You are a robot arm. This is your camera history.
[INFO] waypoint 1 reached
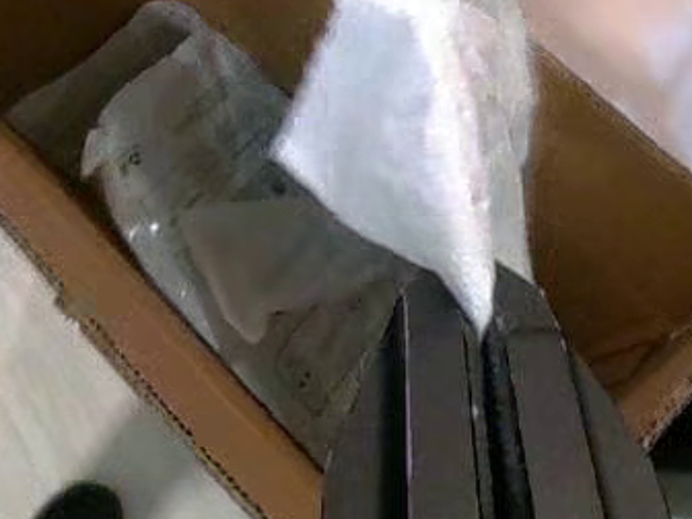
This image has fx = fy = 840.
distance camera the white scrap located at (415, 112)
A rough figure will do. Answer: 4 inches.
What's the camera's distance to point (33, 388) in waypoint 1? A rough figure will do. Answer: 28 inches.
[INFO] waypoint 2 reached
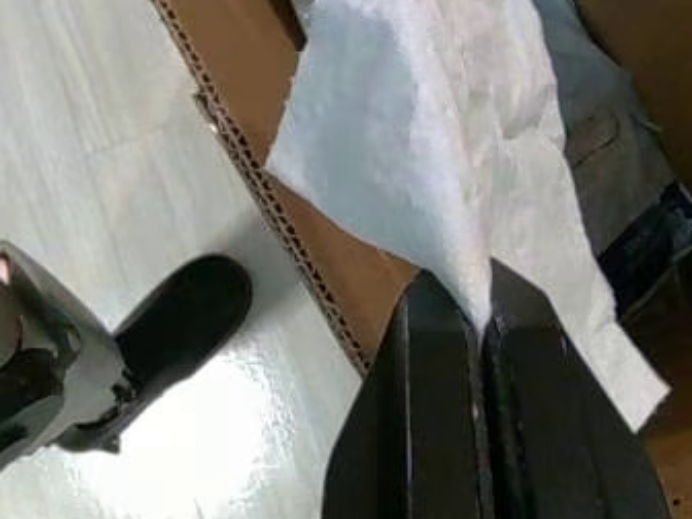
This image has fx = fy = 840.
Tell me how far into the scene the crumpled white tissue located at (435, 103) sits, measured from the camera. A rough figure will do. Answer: 4 inches.
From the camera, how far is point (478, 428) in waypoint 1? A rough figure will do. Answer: 3 inches.
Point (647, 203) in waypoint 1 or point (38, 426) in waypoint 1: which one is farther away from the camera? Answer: Point (38, 426) in waypoint 1.
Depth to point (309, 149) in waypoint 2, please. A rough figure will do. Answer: 4 inches.
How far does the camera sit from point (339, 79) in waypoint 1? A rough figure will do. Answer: 4 inches.
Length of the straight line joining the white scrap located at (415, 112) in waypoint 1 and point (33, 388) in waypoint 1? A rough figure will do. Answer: 27 inches.
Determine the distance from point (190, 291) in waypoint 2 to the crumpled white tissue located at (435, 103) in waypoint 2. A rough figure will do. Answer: 22 inches.
